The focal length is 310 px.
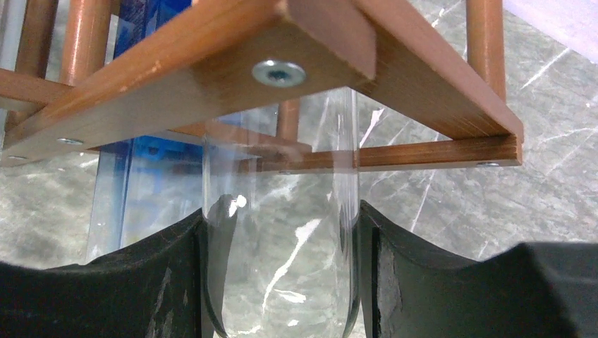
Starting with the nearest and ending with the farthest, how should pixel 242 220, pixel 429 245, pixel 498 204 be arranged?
pixel 429 245
pixel 242 220
pixel 498 204

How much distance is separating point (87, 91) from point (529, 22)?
1.220 feet

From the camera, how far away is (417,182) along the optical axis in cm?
27.0

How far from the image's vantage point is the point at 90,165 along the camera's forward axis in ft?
0.846

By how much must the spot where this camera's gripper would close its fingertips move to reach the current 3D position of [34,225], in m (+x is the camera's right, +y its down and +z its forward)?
(-0.217, 0.029, 0.100)

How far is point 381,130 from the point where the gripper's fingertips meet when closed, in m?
0.155

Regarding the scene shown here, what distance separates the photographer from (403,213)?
0.873 ft

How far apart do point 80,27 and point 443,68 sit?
4.91 inches

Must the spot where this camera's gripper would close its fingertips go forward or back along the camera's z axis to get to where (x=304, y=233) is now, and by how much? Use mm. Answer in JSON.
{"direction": "back", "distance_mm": 38}

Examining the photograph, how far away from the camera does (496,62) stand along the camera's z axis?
115 millimetres

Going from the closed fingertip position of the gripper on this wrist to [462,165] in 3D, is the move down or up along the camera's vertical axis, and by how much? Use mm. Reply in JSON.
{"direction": "up", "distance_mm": 20}

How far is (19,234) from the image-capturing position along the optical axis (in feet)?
0.814

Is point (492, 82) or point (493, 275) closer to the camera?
point (493, 275)

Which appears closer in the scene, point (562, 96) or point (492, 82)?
point (492, 82)

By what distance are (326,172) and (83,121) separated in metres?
0.078

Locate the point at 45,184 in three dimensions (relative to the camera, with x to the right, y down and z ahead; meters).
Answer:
(-0.218, 0.014, 0.254)

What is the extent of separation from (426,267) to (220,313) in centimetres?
7.5

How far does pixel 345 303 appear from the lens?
11.2 centimetres

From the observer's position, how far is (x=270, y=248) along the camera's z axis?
0.109 metres

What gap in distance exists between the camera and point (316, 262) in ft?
0.364

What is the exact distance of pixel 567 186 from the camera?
0.277 meters

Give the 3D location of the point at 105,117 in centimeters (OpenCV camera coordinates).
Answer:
(-5.0, -1.3, 7.7)

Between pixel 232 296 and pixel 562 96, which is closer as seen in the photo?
pixel 232 296

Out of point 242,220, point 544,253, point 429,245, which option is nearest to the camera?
point 544,253

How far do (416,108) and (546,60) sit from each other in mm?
307

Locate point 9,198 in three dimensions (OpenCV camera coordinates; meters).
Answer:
(-0.245, 0.025, 0.251)
